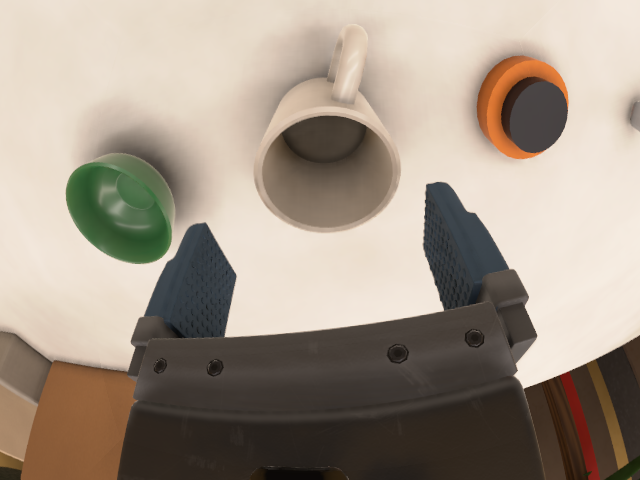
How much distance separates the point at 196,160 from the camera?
207 millimetres

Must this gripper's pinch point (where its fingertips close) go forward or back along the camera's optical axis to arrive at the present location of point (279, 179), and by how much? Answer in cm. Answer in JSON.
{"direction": "forward", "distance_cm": 3.2}

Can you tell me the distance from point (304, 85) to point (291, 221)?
0.080 meters

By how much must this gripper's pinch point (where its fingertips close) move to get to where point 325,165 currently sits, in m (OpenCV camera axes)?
(0.004, -0.050, 0.073)

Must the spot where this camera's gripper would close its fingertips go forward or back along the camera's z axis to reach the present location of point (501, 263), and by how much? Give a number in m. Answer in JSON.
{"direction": "back", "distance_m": 0.055}

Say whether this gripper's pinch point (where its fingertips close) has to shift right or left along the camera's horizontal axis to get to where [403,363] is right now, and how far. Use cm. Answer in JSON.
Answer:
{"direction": "right", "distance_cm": 1.8}

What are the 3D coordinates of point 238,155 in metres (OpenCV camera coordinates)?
(-0.060, -0.063, 0.207)

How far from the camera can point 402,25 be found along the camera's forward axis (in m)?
0.144

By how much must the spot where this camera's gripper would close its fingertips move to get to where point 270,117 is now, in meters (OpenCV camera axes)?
(-0.033, -0.081, 0.056)

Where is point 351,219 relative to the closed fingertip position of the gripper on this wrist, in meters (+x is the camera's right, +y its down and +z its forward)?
(0.017, -0.009, 0.026)

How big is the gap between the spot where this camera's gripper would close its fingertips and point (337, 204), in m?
0.045

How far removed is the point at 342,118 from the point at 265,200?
84mm

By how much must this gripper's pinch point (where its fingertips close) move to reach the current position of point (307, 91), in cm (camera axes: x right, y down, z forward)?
(-0.6, -7.5, 0.8)

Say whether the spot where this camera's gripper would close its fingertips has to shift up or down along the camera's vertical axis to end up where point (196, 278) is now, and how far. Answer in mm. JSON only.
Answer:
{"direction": "down", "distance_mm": 17}

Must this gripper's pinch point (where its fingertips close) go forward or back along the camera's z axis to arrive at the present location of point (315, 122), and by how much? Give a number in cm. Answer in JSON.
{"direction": "forward", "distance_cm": 5.4}

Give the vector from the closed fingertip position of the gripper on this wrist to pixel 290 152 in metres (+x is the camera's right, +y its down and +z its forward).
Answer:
(-0.020, -0.058, 0.064)

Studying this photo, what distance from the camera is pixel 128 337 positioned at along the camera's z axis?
417 millimetres

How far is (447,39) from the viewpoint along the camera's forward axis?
5.79 inches

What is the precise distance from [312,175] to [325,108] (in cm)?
8.1

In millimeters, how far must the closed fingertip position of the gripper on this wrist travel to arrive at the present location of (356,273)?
176
